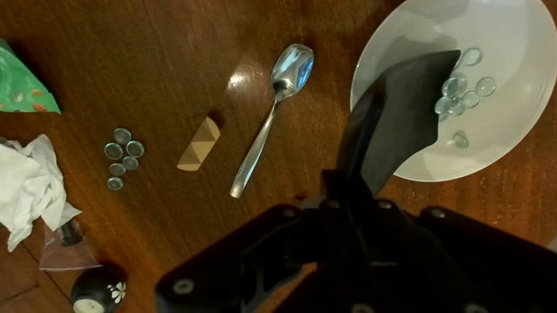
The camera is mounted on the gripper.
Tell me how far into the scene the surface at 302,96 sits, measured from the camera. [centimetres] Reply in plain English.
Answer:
Roughly 37 centimeters from the viewpoint.
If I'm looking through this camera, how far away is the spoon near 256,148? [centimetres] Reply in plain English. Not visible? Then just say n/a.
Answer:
Close to 39 centimeters.
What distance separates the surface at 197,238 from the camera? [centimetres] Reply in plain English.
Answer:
I'd say 46 centimeters.
